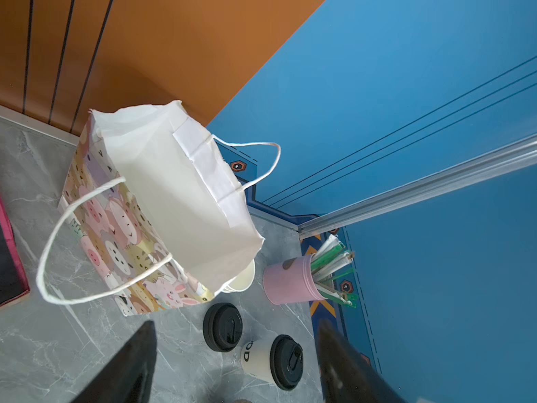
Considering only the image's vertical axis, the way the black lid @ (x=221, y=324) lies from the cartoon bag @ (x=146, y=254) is down.
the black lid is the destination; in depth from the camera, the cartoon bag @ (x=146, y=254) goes farther
